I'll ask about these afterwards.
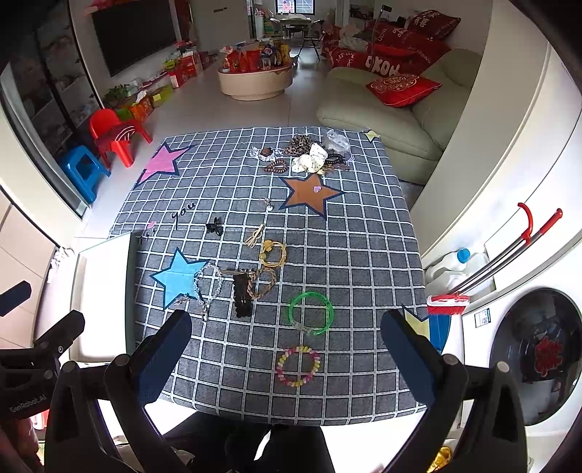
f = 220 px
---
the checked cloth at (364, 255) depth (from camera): 17.7in.
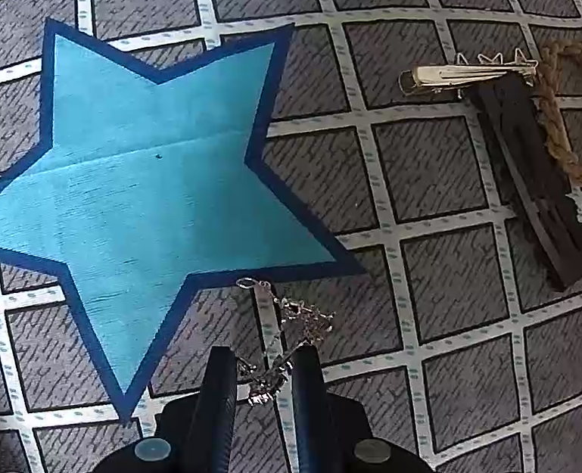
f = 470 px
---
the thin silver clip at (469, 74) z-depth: 5.8in.
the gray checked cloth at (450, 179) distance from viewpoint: 5.9in.
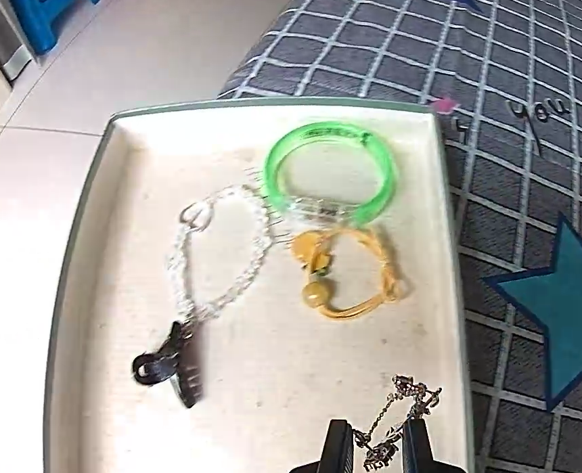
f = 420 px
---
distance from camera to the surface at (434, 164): 9.0in.
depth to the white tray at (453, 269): 7.5in.
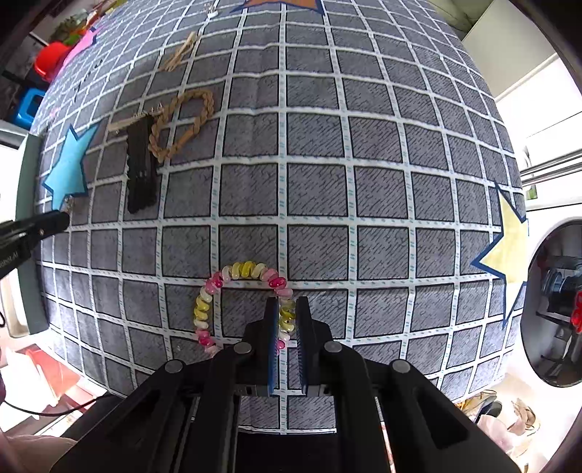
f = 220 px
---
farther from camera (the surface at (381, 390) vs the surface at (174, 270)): The surface at (174, 270).
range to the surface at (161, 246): 5.2in.
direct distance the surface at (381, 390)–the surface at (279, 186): 4.6in.
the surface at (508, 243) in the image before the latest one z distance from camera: 9.2in.
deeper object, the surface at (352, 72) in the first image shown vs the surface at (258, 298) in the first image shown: The surface at (352, 72) in the first image shown.
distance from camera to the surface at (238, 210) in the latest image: 5.2in.
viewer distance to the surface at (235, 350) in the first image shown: 14.4in.
